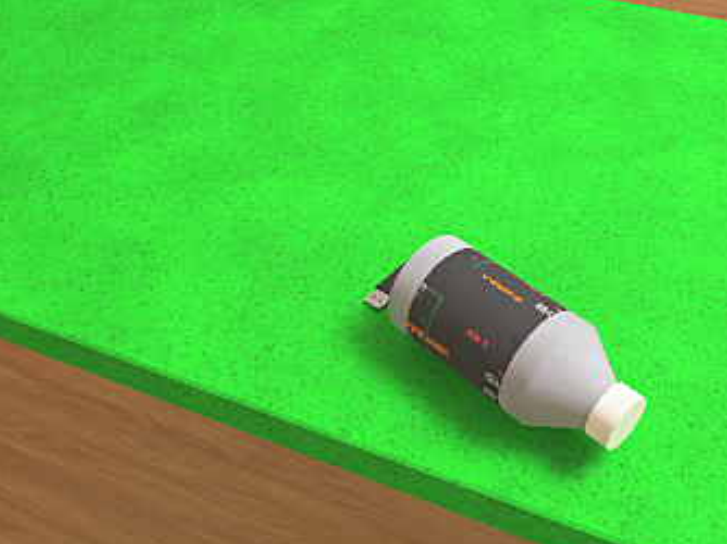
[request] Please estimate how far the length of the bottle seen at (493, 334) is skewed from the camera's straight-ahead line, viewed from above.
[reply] 39°
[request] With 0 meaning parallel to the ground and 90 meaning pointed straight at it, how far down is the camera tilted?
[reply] 43°
